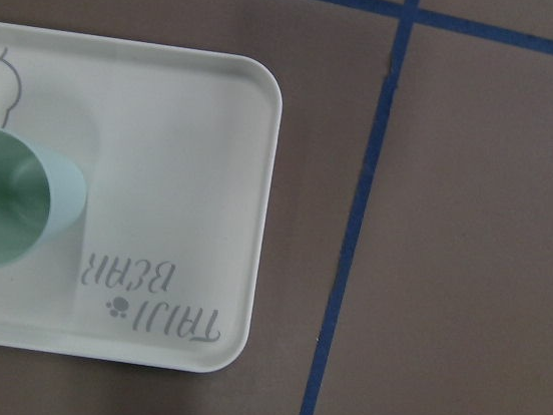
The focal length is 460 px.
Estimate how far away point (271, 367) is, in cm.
34.1
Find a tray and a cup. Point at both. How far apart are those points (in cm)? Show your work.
Tray: pixel (168, 128), depth ≈ 32.7 cm
Cup: pixel (1, 193), depth ≈ 31.8 cm
Offset across the image ≈ 12.3 cm
Depth offset = 32.7 − 31.8 = 0.9 cm
Distance = √(offset across the image² + depth offset²) = √(12.3² + 0.9²) = 12.3 cm
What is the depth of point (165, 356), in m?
0.336
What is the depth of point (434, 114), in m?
0.328
